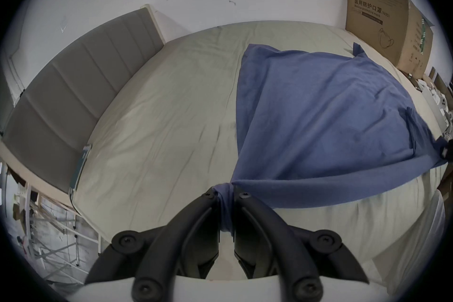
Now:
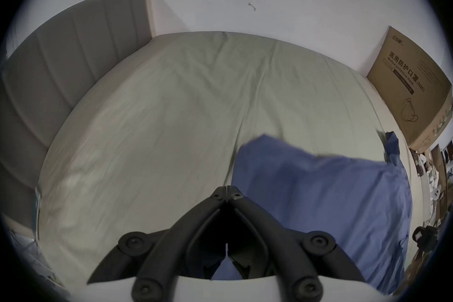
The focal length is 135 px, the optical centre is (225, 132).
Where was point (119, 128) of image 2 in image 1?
[170, 76]
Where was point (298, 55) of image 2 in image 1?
[275, 25]
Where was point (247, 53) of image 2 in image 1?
[237, 32]
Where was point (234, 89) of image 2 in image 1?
[234, 46]
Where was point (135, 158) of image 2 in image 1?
[186, 79]
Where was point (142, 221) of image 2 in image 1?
[195, 95]
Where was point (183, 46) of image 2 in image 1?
[193, 40]
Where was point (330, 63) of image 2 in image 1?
[304, 24]
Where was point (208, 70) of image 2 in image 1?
[216, 44]
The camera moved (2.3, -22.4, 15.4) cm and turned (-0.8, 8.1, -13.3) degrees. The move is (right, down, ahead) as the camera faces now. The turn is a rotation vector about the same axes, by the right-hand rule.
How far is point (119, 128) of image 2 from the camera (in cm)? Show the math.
Same point in image 1: (170, 76)
Lens distortion: too large to triangulate
Depth ≈ 21.7 cm
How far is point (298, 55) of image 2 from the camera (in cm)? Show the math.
Same point in image 1: (275, 25)
Lens distortion: too large to triangulate
Depth ≈ 47.1 cm
